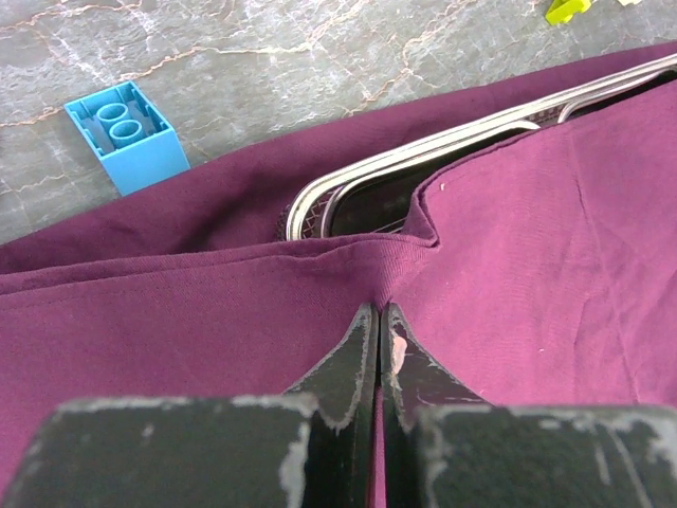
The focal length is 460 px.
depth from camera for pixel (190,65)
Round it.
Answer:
About 24 cm.
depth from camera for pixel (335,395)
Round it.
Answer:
About 8 cm.
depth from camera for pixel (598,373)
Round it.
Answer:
About 27 cm.
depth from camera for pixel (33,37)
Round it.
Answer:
About 22 cm.
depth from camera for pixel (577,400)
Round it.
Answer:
About 26 cm.
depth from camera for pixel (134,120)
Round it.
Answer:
About 22 cm.
